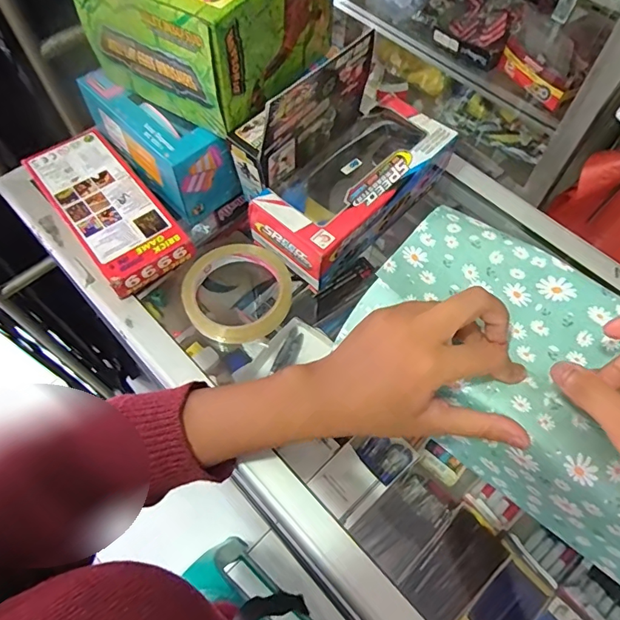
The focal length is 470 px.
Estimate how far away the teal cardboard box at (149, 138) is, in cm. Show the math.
Edge pixels: (97, 70), (225, 204)
True size ≈ 18.0 cm
Apparent size = sqrt((225 - 97)^2 + (204 - 70)^2) = 185 px
Depth = focal length * true size / apparent size = 470 * 18.0 / 185 = 45.7 cm
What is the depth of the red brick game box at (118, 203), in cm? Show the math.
Edge pixels: (63, 142), (162, 276)
True size ≈ 16.2 cm
Apparent size = sqrt((162 - 63)^2 + (276 - 142)^2) = 167 px
Depth = focal length * true size / apparent size = 470 * 16.2 / 167 = 45.6 cm
